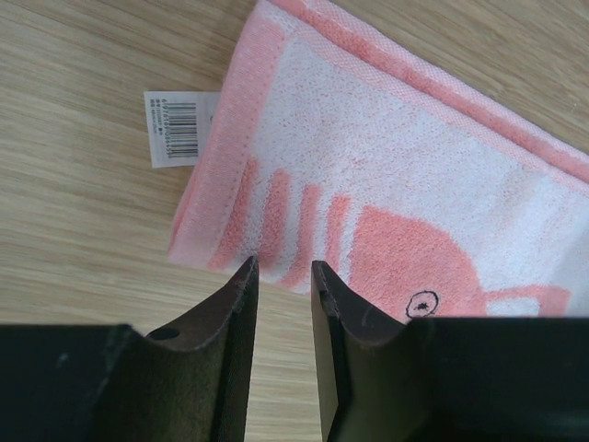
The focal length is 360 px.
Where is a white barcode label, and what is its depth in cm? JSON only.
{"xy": [179, 115], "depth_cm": 14.7}
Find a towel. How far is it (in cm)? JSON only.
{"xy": [352, 157], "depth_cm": 16.7}
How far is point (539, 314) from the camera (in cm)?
24.3
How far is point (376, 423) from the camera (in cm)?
5.4
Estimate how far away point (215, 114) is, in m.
0.15
